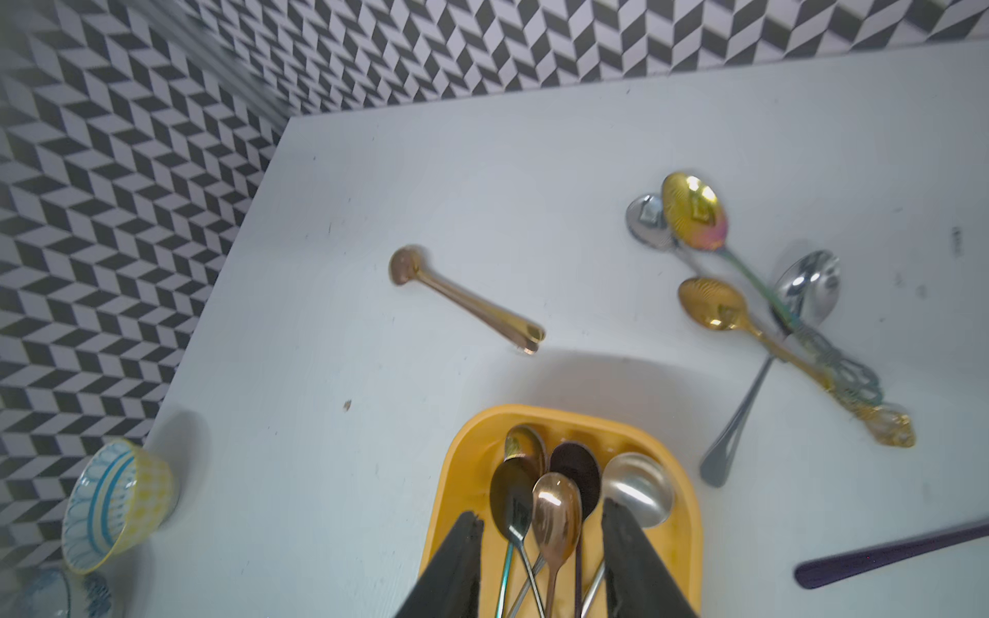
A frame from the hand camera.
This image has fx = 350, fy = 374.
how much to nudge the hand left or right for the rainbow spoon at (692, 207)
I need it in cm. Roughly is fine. Probably 14 cm right.
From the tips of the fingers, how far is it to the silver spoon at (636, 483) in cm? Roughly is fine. About 15 cm.
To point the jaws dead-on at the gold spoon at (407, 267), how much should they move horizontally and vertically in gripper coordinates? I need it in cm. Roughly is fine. The gripper should go 12 cm left and 3 cm down.
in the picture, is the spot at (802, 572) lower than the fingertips Yes.
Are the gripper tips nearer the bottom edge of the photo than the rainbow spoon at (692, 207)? Yes.
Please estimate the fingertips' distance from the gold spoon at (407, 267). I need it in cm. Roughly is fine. approx 31 cm
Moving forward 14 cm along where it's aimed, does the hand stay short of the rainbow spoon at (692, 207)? yes
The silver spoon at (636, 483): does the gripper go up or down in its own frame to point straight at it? It's down.
